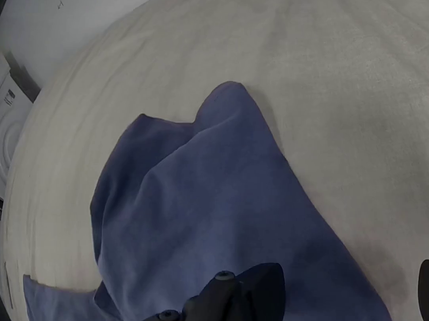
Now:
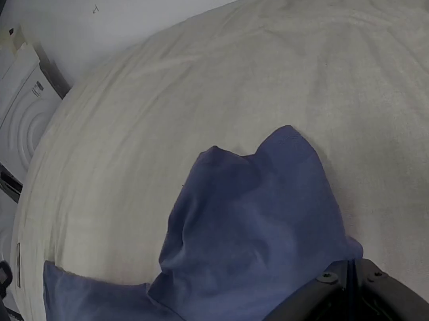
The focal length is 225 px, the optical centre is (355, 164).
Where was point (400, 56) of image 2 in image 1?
[373, 3]
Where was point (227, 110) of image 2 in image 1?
[172, 78]
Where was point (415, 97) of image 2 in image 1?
[392, 42]
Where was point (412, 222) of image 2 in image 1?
[397, 194]
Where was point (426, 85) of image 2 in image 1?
[405, 30]
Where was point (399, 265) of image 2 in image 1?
[382, 255]
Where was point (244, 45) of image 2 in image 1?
[200, 11]
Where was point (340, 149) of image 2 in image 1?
[297, 105]
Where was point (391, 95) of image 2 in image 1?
[363, 40]
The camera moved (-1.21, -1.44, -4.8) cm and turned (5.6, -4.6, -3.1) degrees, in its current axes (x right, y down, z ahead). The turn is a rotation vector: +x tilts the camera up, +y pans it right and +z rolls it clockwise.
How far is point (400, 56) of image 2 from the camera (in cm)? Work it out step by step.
In image 1: (373, 3)
Lens distortion: too large to triangulate
Depth ≈ 27.2 cm
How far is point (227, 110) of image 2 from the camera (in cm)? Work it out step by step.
In image 1: (172, 78)
Lens distortion: too large to triangulate
Depth ≈ 23.8 cm
